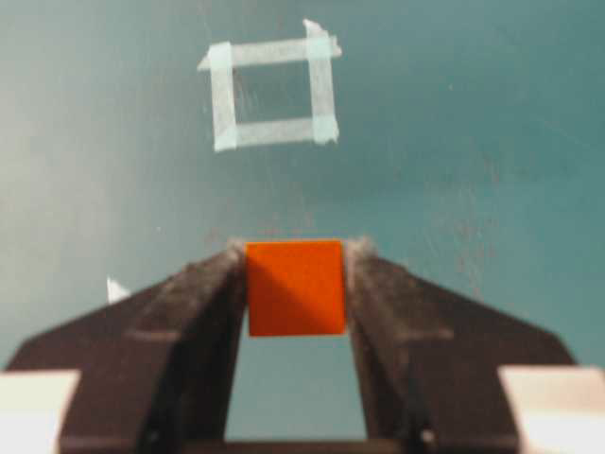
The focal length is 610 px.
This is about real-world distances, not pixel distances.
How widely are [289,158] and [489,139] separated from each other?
10.2cm

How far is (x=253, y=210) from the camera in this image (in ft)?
1.017

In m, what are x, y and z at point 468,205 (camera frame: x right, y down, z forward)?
(0.084, -0.015, 0.306)

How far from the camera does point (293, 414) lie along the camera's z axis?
0.953 feet

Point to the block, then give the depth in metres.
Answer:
(294, 287), 0.154 metres

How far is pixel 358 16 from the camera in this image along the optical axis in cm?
32.7

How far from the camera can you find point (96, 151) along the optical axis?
32.0 cm

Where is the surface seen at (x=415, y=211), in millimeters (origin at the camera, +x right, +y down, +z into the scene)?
(58, -12, 306)

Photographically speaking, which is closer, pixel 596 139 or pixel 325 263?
pixel 325 263

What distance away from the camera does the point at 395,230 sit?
0.305 m

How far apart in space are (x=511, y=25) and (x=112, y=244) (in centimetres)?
23.6

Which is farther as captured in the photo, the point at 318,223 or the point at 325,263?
the point at 318,223

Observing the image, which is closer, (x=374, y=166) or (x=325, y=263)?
(x=325, y=263)

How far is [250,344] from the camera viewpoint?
0.298 metres

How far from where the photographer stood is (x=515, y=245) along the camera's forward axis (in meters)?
0.301

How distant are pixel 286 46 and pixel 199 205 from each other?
0.317 feet

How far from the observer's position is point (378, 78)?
320mm

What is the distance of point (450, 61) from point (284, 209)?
117 millimetres
